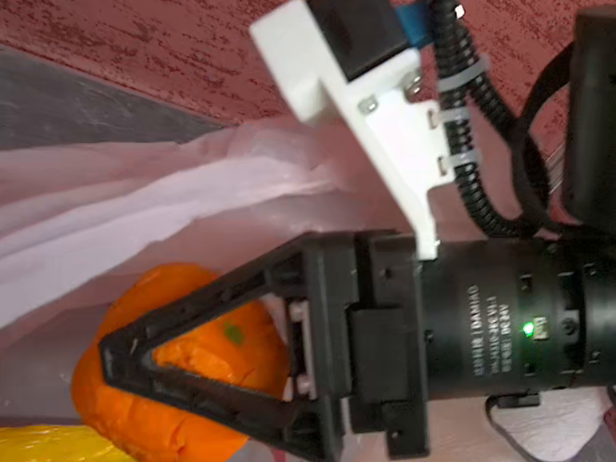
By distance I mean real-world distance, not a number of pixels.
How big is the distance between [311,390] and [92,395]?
0.264 ft

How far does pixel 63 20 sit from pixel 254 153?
430 millimetres

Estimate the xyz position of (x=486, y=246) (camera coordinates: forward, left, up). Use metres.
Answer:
(0.189, -0.064, -0.004)

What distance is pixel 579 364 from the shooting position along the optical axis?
0.565ft

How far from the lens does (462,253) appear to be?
18.7cm

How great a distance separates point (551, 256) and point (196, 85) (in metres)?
0.530

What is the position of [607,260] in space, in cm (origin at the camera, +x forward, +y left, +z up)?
(17.3, -10.5, -0.8)

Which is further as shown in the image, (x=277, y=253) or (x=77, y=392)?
(x=77, y=392)

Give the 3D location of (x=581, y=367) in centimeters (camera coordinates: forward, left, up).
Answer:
(17.2, -9.6, -4.4)

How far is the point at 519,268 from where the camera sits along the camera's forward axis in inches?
7.02

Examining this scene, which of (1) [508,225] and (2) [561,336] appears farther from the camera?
(1) [508,225]

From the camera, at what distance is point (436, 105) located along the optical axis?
20.4 centimetres

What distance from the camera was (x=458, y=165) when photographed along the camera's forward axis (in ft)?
0.655

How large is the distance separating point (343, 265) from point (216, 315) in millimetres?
45

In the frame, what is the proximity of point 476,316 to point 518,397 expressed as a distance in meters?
0.044

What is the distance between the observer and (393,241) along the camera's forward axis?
161mm

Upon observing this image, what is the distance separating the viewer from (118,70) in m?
0.628

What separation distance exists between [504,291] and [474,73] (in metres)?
0.075

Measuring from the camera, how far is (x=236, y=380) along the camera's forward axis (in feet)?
0.639

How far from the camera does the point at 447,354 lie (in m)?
0.175

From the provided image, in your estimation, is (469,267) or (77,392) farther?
(77,392)
